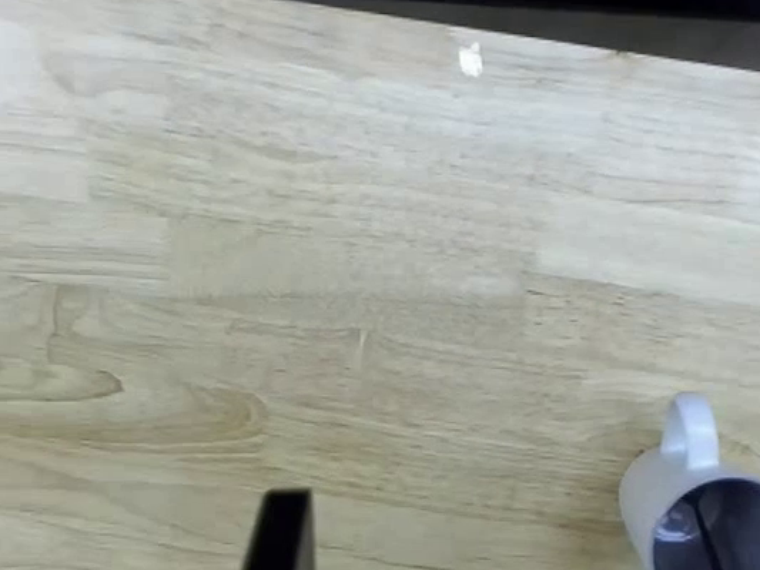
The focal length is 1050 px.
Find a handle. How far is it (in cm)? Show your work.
Pixel: (687, 442)
Edges: (687, 468), (698, 395)
Apparent size = sqrt((698 - 687)^2 + (468 - 395)^2) = 74 px
Physical size: about 4.2 cm
Distance from the camera = focal length * physical size / apparent size = 1050 * 4.2 / 74 = 59.6 cm
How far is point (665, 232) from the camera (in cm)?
64.6
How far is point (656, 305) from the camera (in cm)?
65.3
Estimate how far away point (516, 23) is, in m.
1.30
